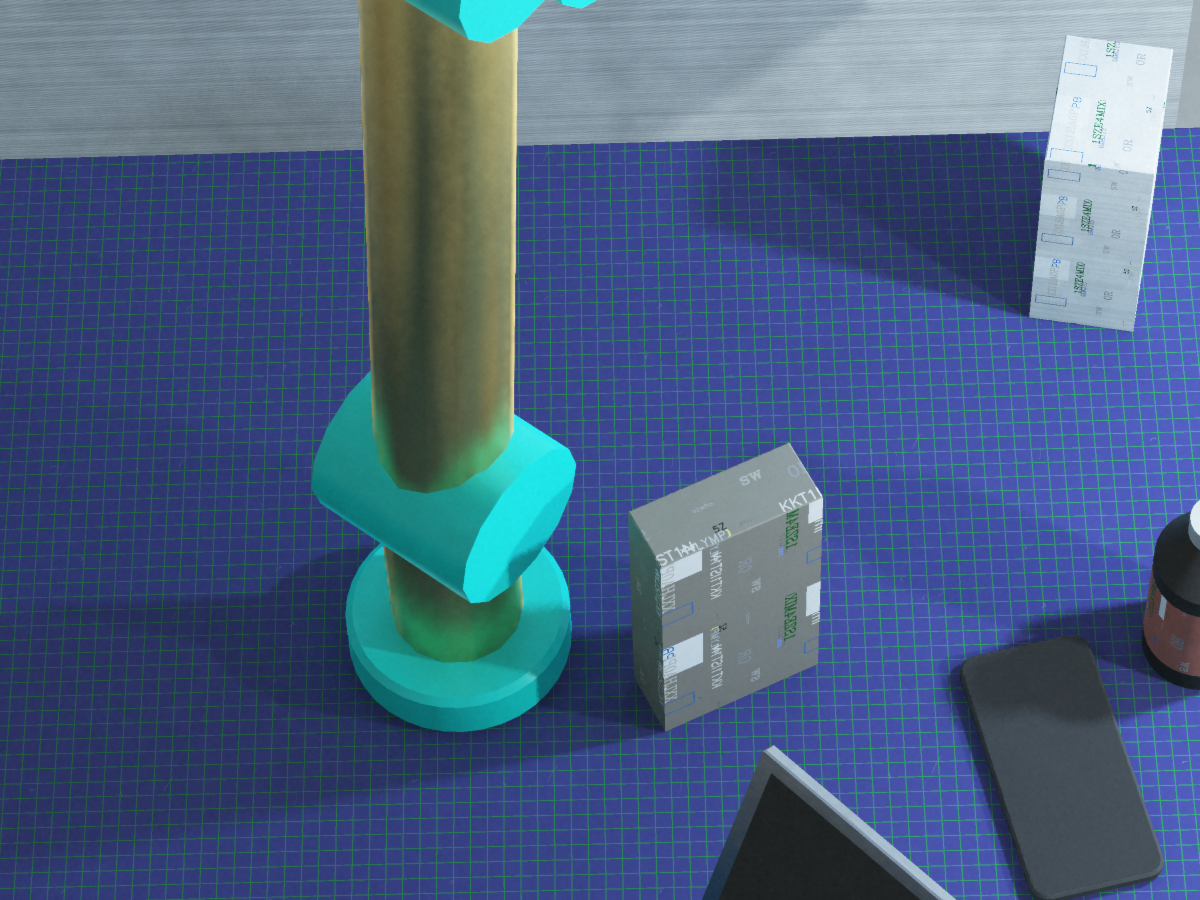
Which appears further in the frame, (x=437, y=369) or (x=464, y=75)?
(x=437, y=369)

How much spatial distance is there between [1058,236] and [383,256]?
516 millimetres

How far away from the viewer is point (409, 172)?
6.774 ft

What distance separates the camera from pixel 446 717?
7.907ft

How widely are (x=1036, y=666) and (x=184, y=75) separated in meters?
0.891

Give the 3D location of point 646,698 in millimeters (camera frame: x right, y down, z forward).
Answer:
(26, 138, 2434)

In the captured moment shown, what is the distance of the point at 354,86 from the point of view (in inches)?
120.14

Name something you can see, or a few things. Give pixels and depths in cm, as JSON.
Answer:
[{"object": "box", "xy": [1099, 182], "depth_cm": 244.5}]

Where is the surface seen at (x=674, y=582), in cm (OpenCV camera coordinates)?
(3.9, 6.9, 229.6)

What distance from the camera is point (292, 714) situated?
7.994 ft

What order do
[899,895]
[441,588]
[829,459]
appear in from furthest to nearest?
1. [829,459]
2. [441,588]
3. [899,895]

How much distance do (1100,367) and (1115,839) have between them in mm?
313

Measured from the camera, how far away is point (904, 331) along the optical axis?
2564 millimetres

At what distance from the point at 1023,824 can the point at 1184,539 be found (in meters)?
0.178

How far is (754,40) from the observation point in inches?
118.67

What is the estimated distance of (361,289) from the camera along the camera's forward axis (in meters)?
2.591

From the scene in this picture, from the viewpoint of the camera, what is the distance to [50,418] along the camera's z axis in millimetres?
2547

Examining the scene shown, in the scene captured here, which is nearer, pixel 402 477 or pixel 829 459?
pixel 402 477
